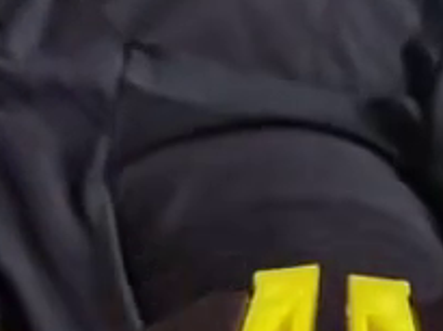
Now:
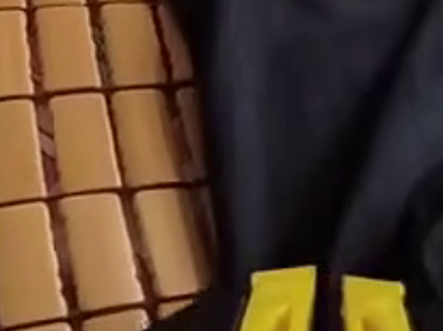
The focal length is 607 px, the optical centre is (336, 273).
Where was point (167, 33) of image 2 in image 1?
out of view
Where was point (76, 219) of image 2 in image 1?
out of view
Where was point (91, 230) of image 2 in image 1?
out of view
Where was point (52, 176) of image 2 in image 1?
out of view
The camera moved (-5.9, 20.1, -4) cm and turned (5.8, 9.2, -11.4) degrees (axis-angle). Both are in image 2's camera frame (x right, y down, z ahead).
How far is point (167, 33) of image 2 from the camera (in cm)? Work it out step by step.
In image 1: out of view, so can't triangulate
Depth by eye ≈ 21.8 cm
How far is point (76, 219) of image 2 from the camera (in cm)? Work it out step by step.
In image 1: out of view, so can't triangulate
Depth by eye ≈ 18.1 cm
